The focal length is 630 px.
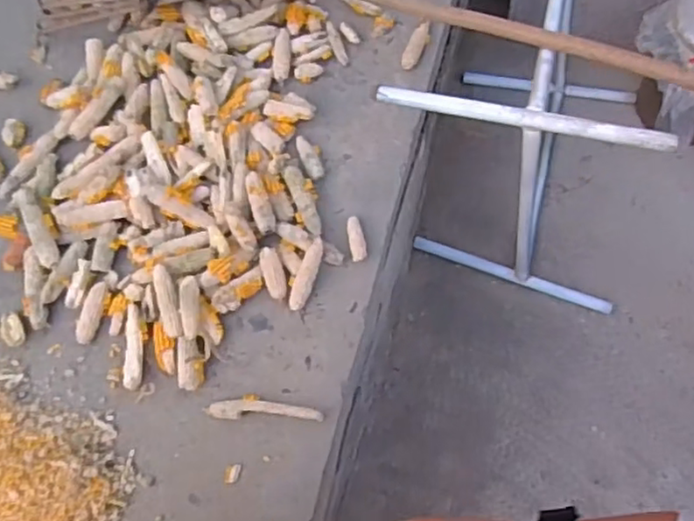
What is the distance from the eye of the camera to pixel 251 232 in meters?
1.048

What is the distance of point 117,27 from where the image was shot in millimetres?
1247

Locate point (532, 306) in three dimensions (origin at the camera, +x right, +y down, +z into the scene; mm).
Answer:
(402, 98, 1308)

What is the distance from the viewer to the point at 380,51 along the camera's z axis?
3.851 ft

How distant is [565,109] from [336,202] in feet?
2.491

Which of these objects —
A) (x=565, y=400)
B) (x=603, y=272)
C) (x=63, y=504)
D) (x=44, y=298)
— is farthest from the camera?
(x=603, y=272)

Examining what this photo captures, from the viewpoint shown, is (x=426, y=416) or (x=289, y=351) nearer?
(x=289, y=351)

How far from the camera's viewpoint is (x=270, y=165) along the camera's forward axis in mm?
1094

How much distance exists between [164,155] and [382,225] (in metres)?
0.387

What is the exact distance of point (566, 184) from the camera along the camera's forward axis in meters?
1.384

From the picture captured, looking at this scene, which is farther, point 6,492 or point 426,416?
point 426,416

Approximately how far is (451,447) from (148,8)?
3.169ft

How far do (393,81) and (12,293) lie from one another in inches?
28.34

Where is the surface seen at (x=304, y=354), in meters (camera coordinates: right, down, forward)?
(-0.058, 0.143, 1.002)

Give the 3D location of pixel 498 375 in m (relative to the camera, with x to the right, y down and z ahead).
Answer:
(0.310, 0.232, 1.248)

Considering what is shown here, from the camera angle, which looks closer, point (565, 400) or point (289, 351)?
point (289, 351)

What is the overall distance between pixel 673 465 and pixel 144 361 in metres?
0.953

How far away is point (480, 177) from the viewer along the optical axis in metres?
1.421

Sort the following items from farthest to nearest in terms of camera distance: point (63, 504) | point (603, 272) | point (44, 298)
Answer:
point (603, 272) > point (44, 298) > point (63, 504)

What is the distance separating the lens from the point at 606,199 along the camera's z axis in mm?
1366

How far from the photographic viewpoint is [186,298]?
1022 mm

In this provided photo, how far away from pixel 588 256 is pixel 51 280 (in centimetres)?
103.4

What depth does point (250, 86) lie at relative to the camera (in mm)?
1145
